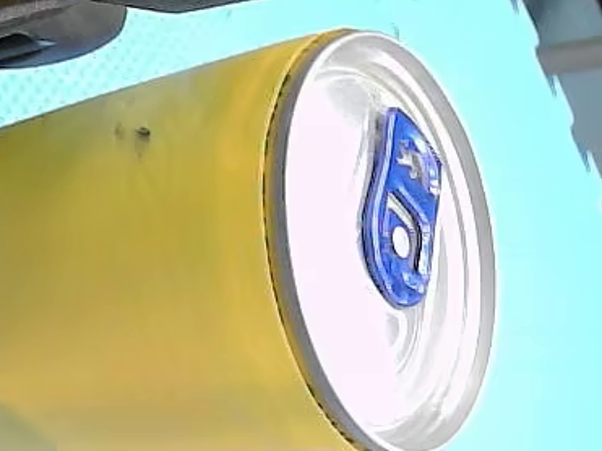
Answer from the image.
Along the viewing direction, how far away is the spot at (182, 182) in mm?
approx. 132 mm
Depth of the spot at (184, 201) from the viewer in mm?
approx. 131 mm
What's the spatial distance between the spot at (275, 143) and the spot at (466, 77) in mm?
approx. 403 mm
Report the depth value at the spot at (466, 77). Report lengths in mm.
approx. 514 mm
Please tell me the depth of the spot at (247, 200) as seen from the camera. Report lengths in mm.
approx. 125 mm
What is the distance between the spot at (182, 182) and the spot at (255, 287), measured point to point in mm?
approx. 17 mm
Distance from the spot at (184, 201) to the spot at (193, 380) in mm?
approx. 23 mm
